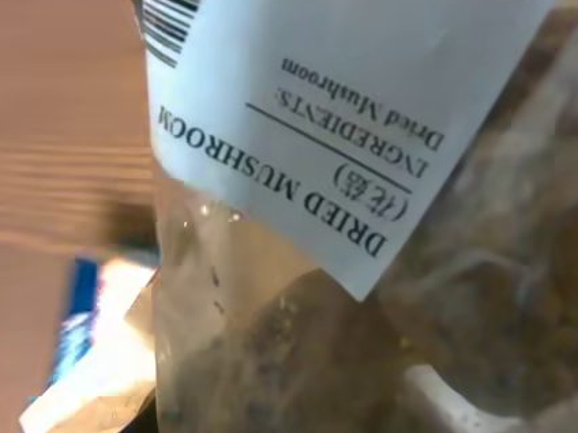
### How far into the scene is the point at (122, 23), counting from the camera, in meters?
Maybe 0.325 m.

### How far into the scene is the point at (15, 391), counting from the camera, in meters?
Maybe 0.367 m.

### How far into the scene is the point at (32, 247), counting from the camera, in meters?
Maybe 0.353 m.

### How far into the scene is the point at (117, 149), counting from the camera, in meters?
Maybe 0.334 m.

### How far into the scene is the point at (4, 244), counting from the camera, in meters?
Maybe 0.357 m.

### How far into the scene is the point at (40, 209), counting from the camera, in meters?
Maybe 0.349 m.

